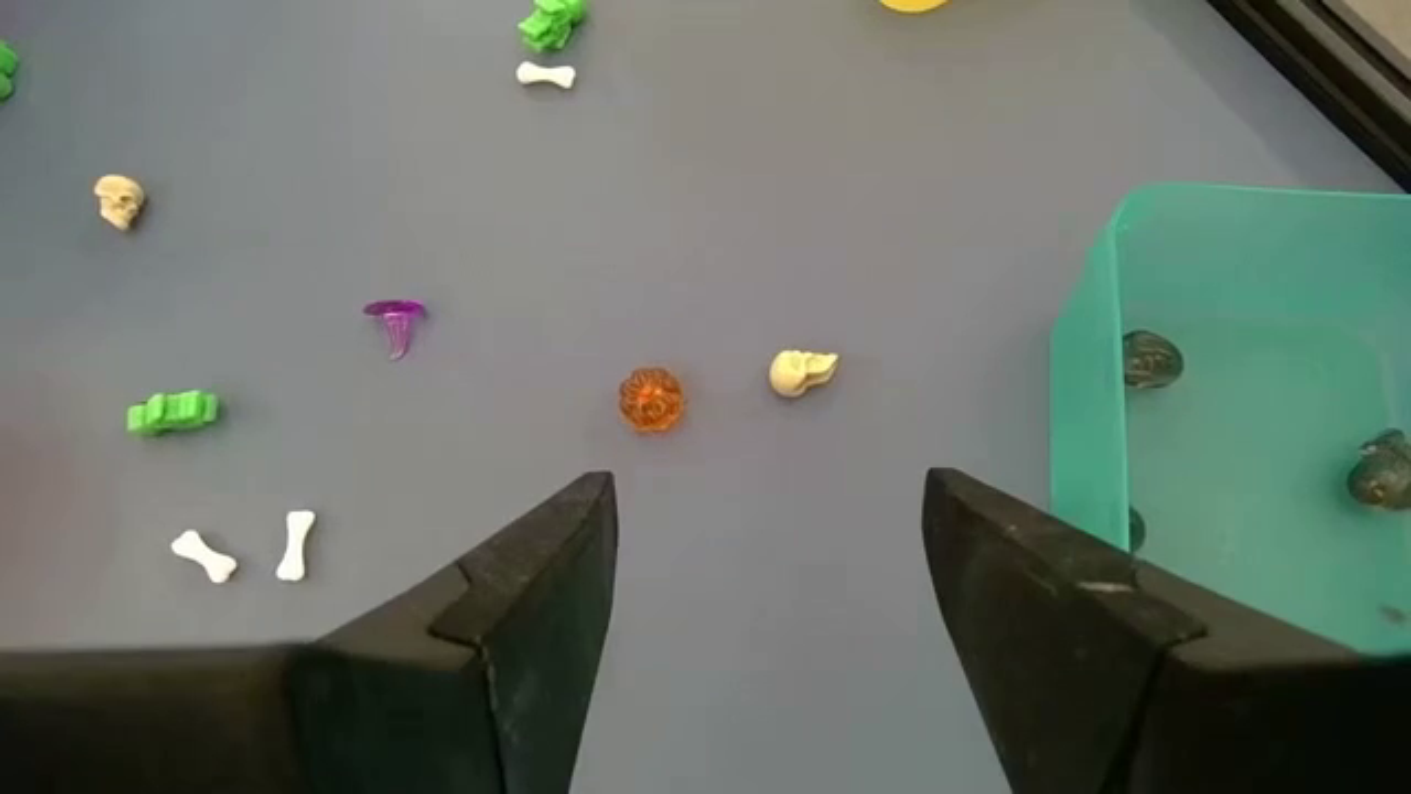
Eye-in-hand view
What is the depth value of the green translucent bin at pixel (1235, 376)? ~24.8 cm.
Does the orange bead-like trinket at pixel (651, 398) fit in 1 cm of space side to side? Nope.
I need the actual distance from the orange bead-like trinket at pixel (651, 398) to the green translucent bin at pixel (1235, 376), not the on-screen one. ~20.4 cm.
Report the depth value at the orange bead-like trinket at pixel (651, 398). ~25.8 cm.
